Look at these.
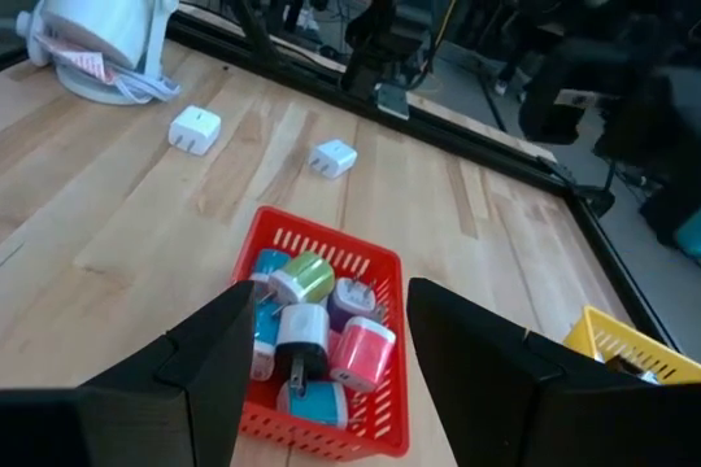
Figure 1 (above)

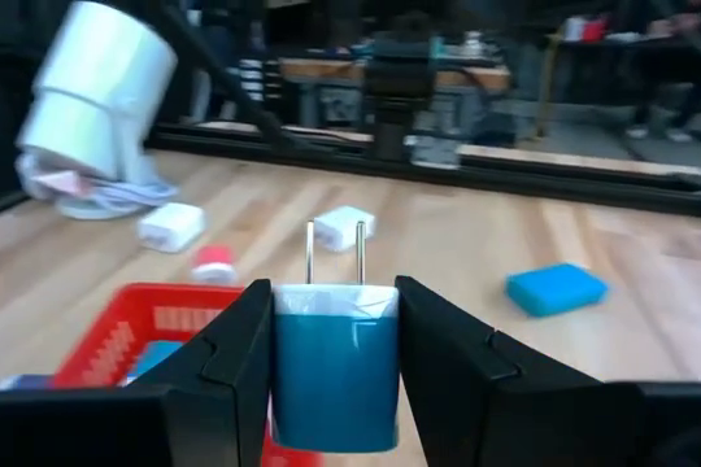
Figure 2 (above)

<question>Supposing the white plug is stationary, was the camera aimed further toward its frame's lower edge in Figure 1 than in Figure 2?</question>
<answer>yes</answer>
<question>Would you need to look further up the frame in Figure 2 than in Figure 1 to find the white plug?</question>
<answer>no</answer>
